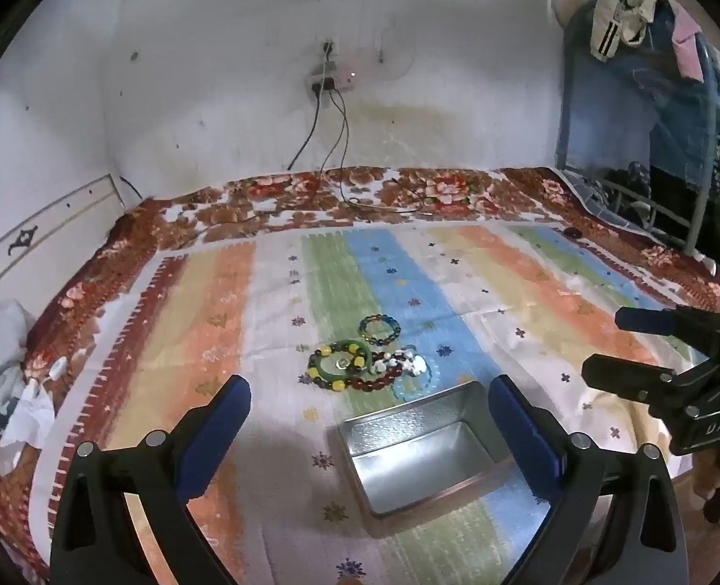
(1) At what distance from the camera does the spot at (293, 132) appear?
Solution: About 0.996 metres.
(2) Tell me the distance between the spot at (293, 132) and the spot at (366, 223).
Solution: About 0.541 metres.
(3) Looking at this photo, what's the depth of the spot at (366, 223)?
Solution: About 0.805 metres.
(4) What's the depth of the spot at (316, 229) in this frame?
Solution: About 0.767 metres.
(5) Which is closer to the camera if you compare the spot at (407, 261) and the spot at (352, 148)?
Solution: The spot at (407, 261).
